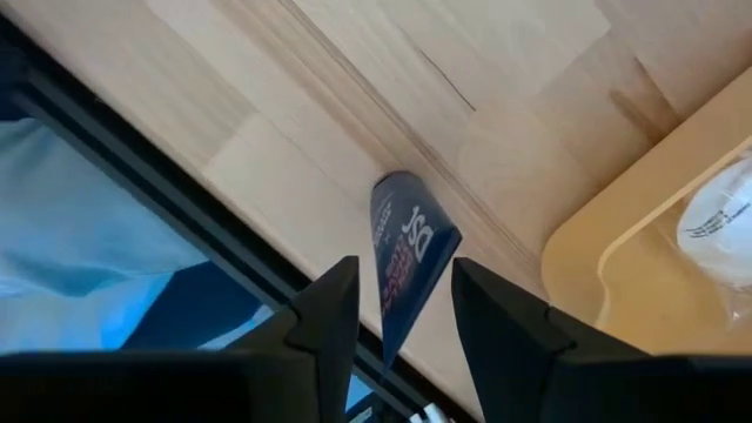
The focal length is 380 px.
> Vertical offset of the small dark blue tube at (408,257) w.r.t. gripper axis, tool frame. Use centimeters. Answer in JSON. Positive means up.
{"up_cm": 0.2}
